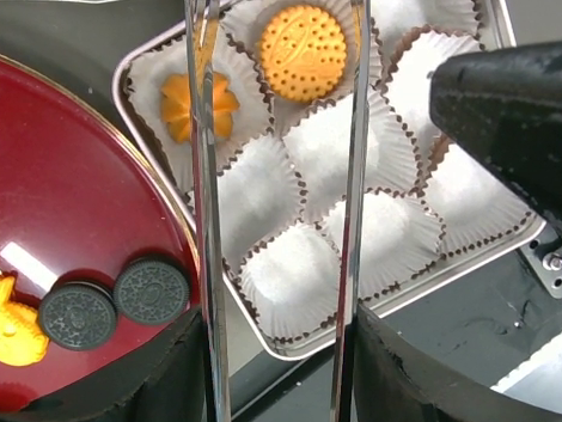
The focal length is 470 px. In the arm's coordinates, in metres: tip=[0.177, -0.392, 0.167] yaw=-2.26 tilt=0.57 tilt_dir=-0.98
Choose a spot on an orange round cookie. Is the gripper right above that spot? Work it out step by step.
Orange round cookie: pixel (301, 52)
Spot straight below the gripper: (239, 217)
Offset right in the picture ≈ 0.035 m
Offset up in the picture ≈ 0.090 m
Picture right, in the arm's axes = (cos(yaw), sin(yaw)) = (cos(-2.26), sin(-2.26)) = (-0.636, -0.772)
Picture up, in the arm's axes = (-sin(yaw), cos(yaw)) = (0.772, -0.636)
Move = offset right × picture right + offset up × picture up = 0.035 × (-0.636, -0.772) + 0.090 × (0.772, -0.636) = (0.047, -0.084) m
Goal = tip + move = (0.177, -0.392) + (0.047, -0.084) = (0.224, -0.476) m
Distance to move = √(0.047² + (-0.084)²) = 0.096 m
Lined up (within 0.02 m)? 0.096 ≥ 0.02, so no
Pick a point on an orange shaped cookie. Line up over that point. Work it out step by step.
Orange shaped cookie: pixel (4, 326)
Spot straight below the gripper: (239, 217)
Offset right in the picture ≈ -0.142 m
Offset up in the picture ≈ -0.059 m
Picture right, in the arm's axes = (cos(yaw), sin(yaw)) = (cos(-2.26), sin(-2.26)) = (-0.636, -0.772)
Picture up, in the arm's axes = (-sin(yaw), cos(yaw)) = (0.772, -0.636)
Move = offset right × picture right + offset up × picture up = -0.142 × (-0.636, -0.772) + (-0.059) × (0.772, -0.636) = (0.045, 0.147) m
Goal = tip + move = (0.177, -0.392) + (0.045, 0.147) = (0.222, -0.245) m
Distance to move = √(0.045² + 0.147²) = 0.154 m
Lined up before the move (within 0.02 m)? 0.154 ≥ 0.02, so no
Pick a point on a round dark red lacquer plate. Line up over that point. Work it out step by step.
Round dark red lacquer plate: pixel (12, 181)
Spot straight below the gripper: (239, 217)
Offset right in the picture ≈ -0.126 m
Offset up in the picture ≈ 0.024 m
Picture right, in the arm's axes = (cos(yaw), sin(yaw)) = (cos(-2.26), sin(-2.26)) = (-0.636, -0.772)
Picture up, in the arm's axes = (-sin(yaw), cos(yaw)) = (0.772, -0.636)
Move = offset right × picture right + offset up × picture up = -0.126 × (-0.636, -0.772) + 0.024 × (0.772, -0.636) = (0.099, 0.082) m
Goal = tip + move = (0.177, -0.392) + (0.099, 0.082) = (0.276, -0.310) m
Distance to move = √(0.099² + 0.082²) = 0.129 m
Lined up before the move (within 0.02 m)? 0.129 ≥ 0.02, so no
